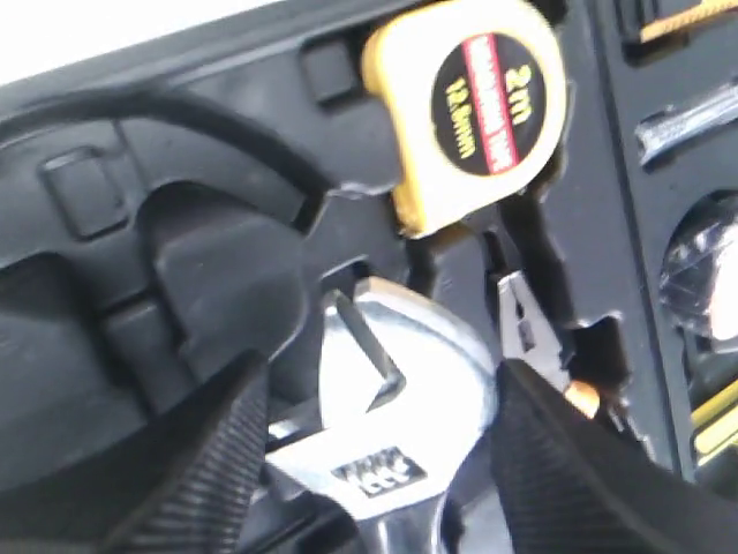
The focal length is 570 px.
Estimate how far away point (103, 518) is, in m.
0.057
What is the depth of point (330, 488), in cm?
12.9
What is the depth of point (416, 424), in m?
0.122
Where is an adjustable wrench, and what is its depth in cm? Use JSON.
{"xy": [408, 401], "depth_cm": 12.0}
